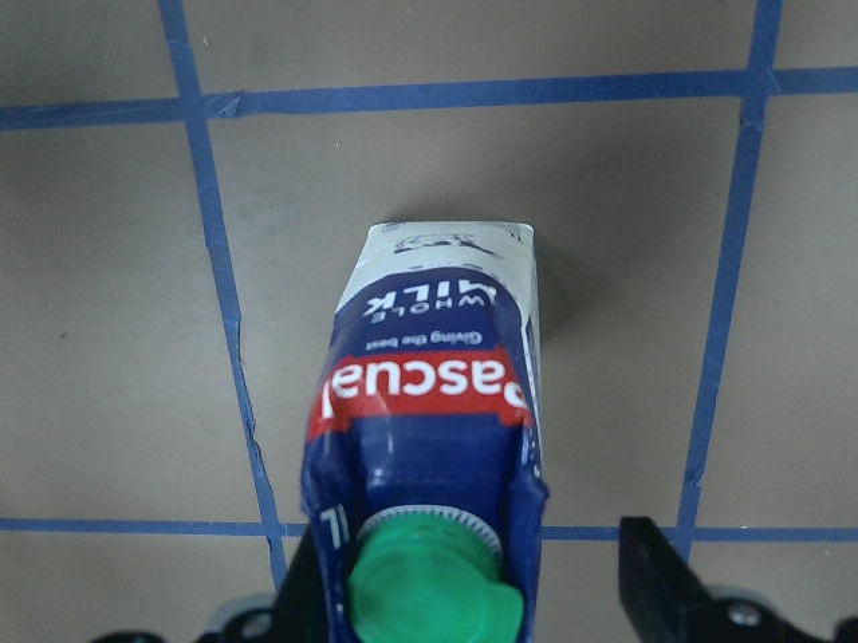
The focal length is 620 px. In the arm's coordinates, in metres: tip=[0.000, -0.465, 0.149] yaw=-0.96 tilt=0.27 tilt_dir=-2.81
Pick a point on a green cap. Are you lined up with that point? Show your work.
Green cap: at (424, 586)
Where the gripper would land: (479, 325)
Offset right in the picture ~ -0.010 m
Offset up in the picture ~ 0.020 m, after correcting for the viewing angle (in raw pixels, the point is below the landing spot)
Picture right, in the arm's axes = (cos(yaw), sin(yaw)) = (cos(-0.96), sin(-0.96)) = (0.574, -0.819)
Picture up, in the arm's axes = (-sin(yaw), cos(yaw)) = (0.819, 0.574)
Move = offset right * picture right + offset up * picture up = -0.010 * (0.574, -0.819) + 0.020 * (0.819, 0.574) = (0.011, 0.020) m
Goal = tip + move = (0.000, -0.465) + (0.011, 0.020) = (0.011, -0.445) m
Length of the move = sqrt(0.011**2 + 0.020**2) = 0.023 m
Lined up (within 0.02 m)? 0.023 >= 0.02, so no
